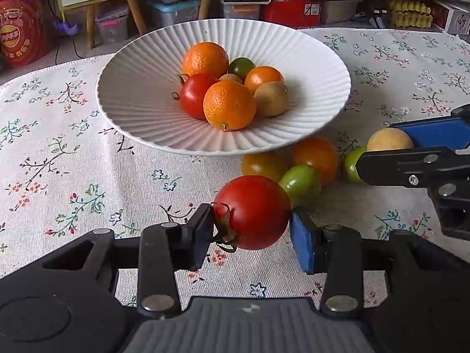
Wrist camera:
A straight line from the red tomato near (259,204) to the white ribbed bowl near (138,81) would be 0.17 m long.
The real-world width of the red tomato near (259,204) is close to 0.04 m.
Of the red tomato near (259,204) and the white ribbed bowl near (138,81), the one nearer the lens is the red tomato.
